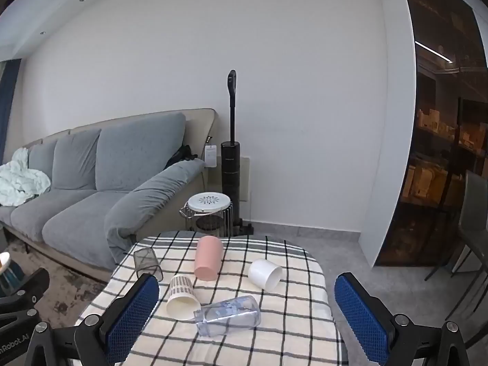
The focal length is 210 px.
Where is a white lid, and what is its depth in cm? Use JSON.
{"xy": [206, 202], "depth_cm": 88.4}
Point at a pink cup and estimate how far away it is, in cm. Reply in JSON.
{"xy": [209, 248], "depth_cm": 54.9}
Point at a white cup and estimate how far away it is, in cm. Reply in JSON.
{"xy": [265, 273], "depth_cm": 48.3}
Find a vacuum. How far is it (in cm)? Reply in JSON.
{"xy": [229, 148], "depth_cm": 116.3}
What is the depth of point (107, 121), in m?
1.428
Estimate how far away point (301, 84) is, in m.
1.160
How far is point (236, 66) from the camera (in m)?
1.164
